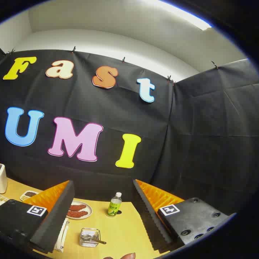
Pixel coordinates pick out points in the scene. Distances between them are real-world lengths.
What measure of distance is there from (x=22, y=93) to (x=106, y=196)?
113.0 cm

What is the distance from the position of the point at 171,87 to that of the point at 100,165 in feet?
3.692

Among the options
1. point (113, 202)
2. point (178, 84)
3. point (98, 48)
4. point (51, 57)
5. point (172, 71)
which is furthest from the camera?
point (172, 71)

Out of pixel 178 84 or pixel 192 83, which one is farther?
pixel 178 84

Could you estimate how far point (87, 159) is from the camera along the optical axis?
74.7 centimetres

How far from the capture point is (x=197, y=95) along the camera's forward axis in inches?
36.03

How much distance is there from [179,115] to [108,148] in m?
0.730

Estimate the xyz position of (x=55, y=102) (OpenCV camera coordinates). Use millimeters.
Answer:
(-485, -218, 665)

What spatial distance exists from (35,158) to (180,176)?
3.617 feet

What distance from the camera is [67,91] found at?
27.63 inches

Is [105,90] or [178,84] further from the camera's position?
[178,84]

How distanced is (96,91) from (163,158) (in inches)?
32.78

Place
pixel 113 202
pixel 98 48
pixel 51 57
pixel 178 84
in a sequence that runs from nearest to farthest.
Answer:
pixel 113 202, pixel 51 57, pixel 98 48, pixel 178 84

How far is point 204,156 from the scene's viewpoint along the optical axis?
2.427 feet

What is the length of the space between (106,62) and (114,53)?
0.240 meters

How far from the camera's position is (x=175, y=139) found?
100.3cm

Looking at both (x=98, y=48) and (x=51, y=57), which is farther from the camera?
(x=98, y=48)

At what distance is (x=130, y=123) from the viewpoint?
904mm

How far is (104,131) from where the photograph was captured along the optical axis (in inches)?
31.84

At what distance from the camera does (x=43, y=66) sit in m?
0.609

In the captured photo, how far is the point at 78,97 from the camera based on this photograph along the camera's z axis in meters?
0.737

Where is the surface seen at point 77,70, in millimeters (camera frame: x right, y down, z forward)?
(-370, -530, 730)

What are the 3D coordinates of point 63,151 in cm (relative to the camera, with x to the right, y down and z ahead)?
(-43.0, 16.3, 68.2)
